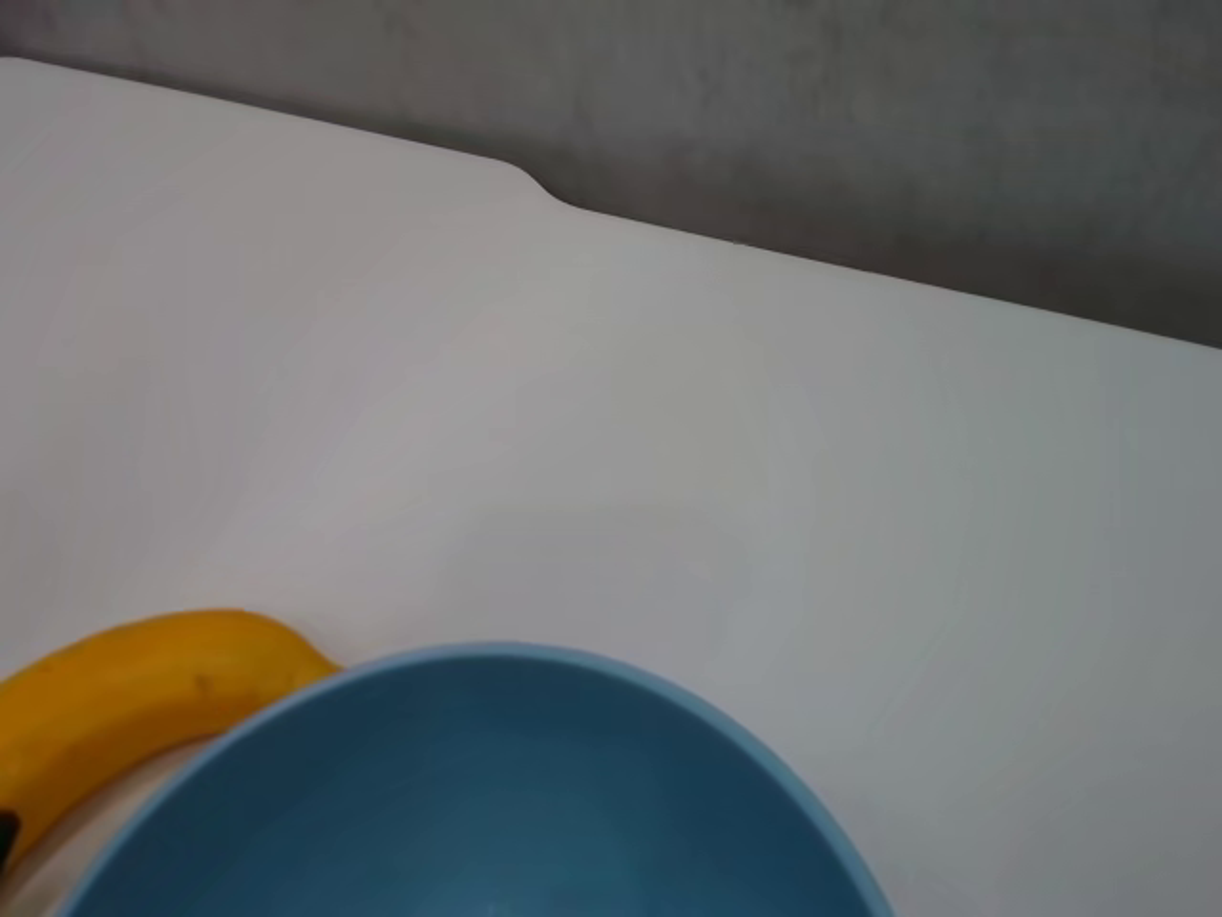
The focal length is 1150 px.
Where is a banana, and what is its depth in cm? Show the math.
Location: (149, 686)
Edges: (90, 637), (159, 752)
Span in the image = √((159 - 90)² + (752 - 637)²) = 134 px
Physical span ≈ 4.1 cm
Depth = focal length × physical span / span in the image = 1150 × 4.1 / 134 = 35.2 cm
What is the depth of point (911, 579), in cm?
39.5
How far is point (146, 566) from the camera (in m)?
0.422
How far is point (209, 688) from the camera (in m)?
0.348
